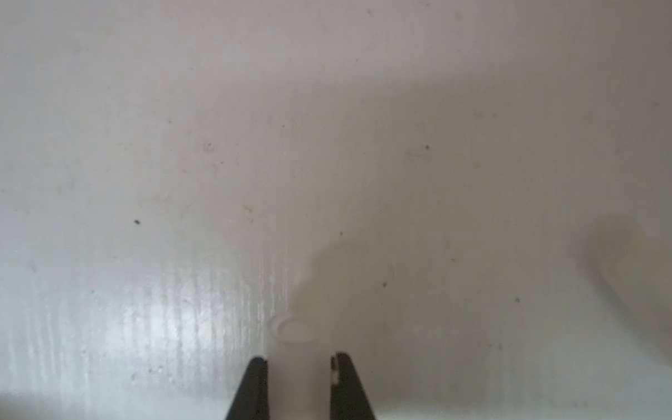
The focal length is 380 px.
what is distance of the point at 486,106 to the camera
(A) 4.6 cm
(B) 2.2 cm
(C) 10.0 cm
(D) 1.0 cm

C

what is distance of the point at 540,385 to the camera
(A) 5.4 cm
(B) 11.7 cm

B

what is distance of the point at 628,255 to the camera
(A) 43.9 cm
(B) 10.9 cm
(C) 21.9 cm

B

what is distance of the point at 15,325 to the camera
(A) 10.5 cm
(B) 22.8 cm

A

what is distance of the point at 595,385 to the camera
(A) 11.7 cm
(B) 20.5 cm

A

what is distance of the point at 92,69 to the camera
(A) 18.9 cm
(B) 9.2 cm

B

